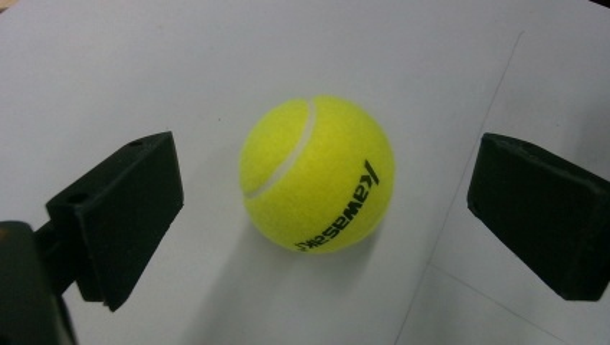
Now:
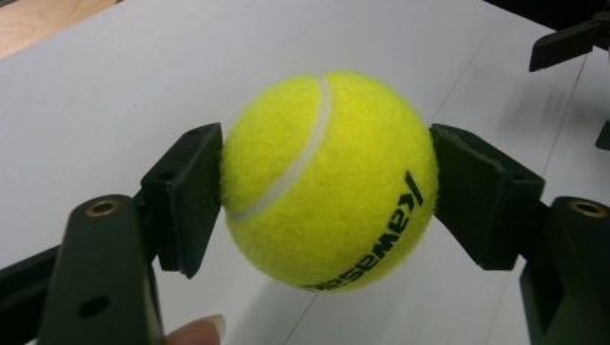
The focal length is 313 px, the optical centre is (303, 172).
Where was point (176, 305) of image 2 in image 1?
out of view
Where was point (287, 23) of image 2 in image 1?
[222, 53]
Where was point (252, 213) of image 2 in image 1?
moved
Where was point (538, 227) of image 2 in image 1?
on the gripper
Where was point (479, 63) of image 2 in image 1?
[512, 86]
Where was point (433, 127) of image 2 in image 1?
on the gripper
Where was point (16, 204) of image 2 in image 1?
out of view
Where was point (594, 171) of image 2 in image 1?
out of view
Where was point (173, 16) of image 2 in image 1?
[42, 65]
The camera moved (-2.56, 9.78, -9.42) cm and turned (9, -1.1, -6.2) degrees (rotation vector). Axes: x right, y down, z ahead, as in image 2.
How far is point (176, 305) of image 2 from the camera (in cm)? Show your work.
Same point in image 1: out of view, so can't triangulate
Estimated depth: about 16.5 cm
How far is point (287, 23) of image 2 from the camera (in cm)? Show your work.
Same point in image 1: (222, 53)
Lens distortion: small
With the camera's turn undone = (222, 53) rotated by (-9, 1.1, 6.2) degrees = (242, 100)
Disparity in y = 100 - 23 = 77 px
Pixels from centre = 100 - 172 = -72 px
Depth = (focal length * move down - pixels from centre * move ahead) / disparity = (313 * 9.78 - (-72) * (-9.42)) / 77 = (3061.14 - 678.24) / 77 = 2382.9 / 77 = 30.9 cm
